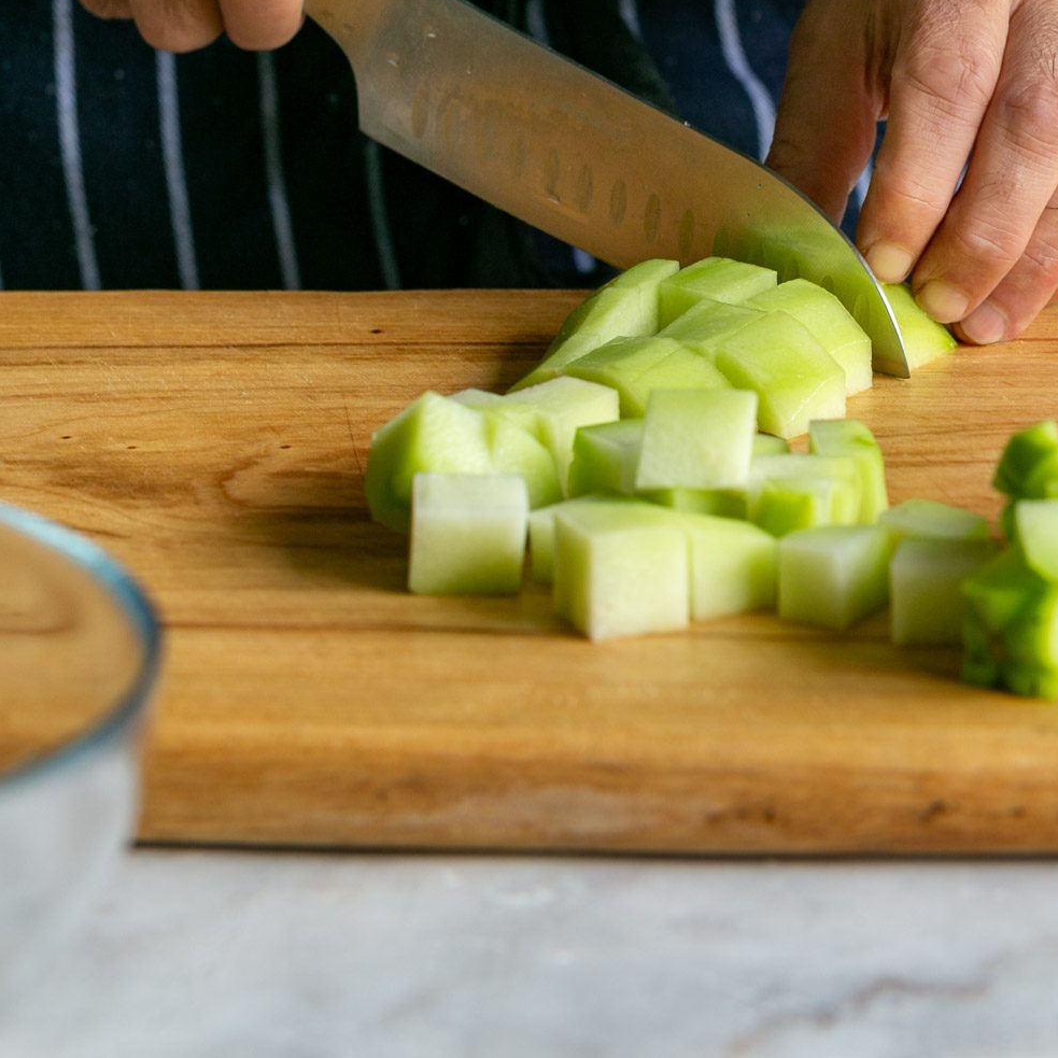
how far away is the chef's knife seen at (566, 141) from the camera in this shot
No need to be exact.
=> That's 0.77 m.
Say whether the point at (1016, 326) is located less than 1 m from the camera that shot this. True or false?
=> True
